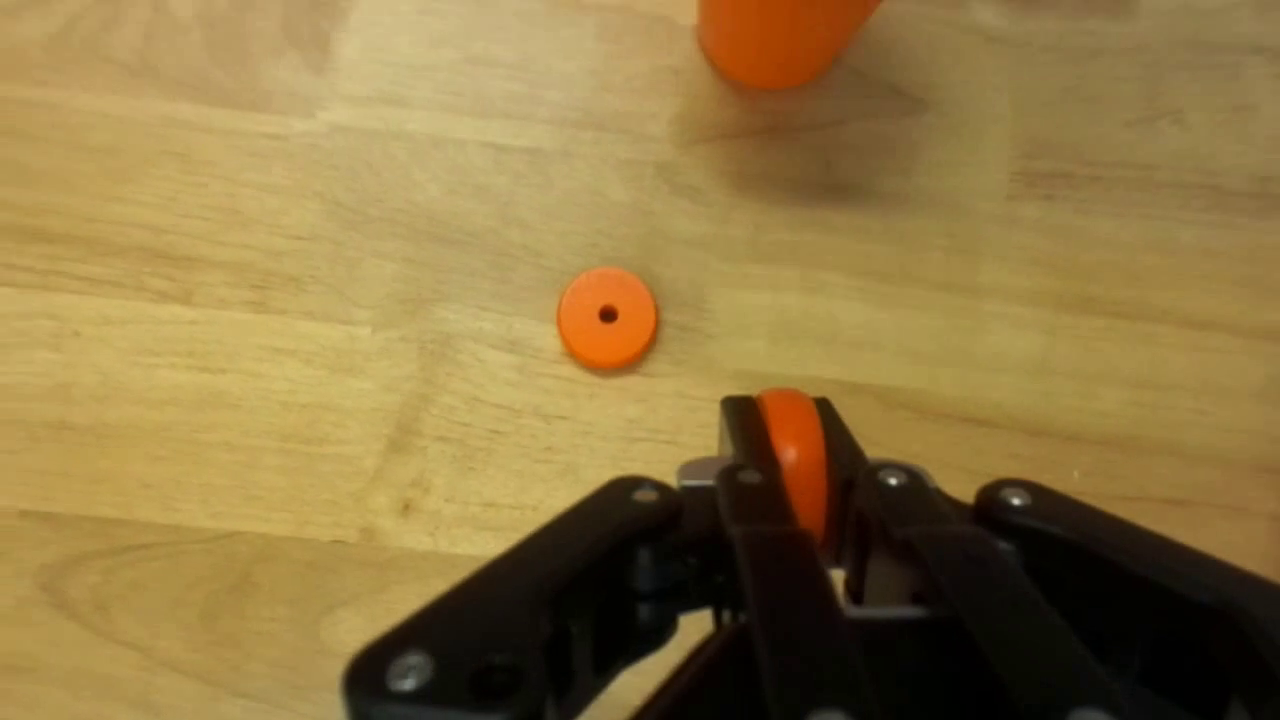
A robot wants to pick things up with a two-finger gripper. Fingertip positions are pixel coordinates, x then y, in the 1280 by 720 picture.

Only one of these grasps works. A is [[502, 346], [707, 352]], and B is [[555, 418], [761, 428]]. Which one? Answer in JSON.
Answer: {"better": "A", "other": "misses"}

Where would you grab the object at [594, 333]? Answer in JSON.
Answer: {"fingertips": [[529, 321], [682, 323]]}

